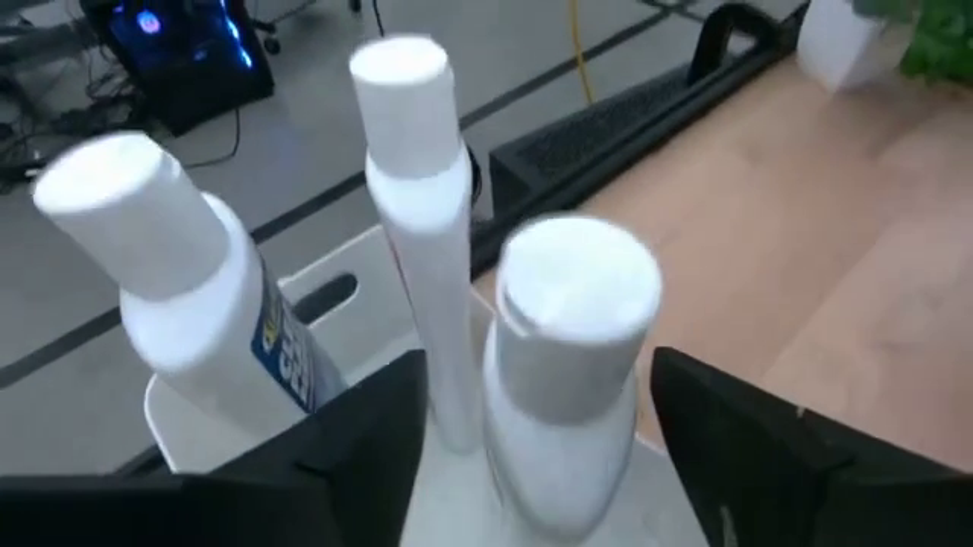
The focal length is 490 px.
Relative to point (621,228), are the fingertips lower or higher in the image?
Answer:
lower
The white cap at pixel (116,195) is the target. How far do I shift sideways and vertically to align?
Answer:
left 85 millimeters, up 38 millimeters
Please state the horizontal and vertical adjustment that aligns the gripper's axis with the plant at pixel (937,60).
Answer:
right 303 millimeters, up 83 millimeters
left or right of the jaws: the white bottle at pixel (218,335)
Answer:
left
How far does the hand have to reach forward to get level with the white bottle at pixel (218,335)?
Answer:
6 millimeters
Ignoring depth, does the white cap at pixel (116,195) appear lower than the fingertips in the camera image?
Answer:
no
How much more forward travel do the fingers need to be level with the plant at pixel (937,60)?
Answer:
281 millimeters
